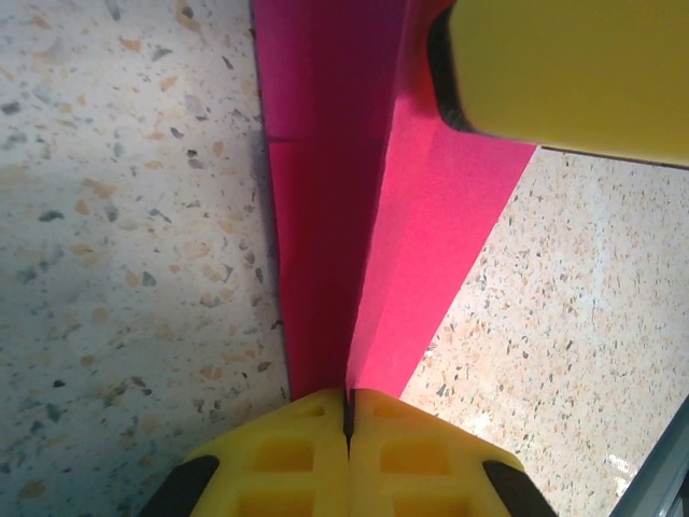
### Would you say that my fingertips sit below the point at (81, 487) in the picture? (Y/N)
N

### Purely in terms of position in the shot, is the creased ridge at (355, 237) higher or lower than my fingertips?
higher

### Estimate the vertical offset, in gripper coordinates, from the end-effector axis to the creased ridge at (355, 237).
up by 1.4 in

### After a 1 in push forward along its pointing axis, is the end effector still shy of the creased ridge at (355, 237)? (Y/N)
N

